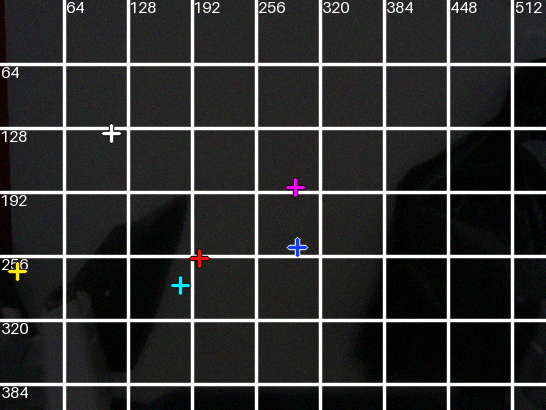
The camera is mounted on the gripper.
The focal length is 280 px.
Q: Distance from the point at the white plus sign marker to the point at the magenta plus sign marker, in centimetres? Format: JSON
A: {"result_cm": 29.4}
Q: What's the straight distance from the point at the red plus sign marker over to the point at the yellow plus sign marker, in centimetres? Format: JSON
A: {"result_cm": 31.5}
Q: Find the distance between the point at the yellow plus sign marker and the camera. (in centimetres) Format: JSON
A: {"result_cm": 47.1}
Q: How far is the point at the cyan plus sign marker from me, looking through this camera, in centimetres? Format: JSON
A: {"result_cm": 47.4}
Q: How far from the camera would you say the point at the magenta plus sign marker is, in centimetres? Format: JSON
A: {"result_cm": 44.1}
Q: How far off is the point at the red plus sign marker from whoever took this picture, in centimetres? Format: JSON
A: {"result_cm": 46.5}
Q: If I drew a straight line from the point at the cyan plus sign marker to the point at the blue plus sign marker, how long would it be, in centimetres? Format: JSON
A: {"result_cm": 20.7}
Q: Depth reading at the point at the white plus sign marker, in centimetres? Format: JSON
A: {"result_cm": 42.8}
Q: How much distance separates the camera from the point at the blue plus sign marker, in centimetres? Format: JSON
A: {"result_cm": 46.0}
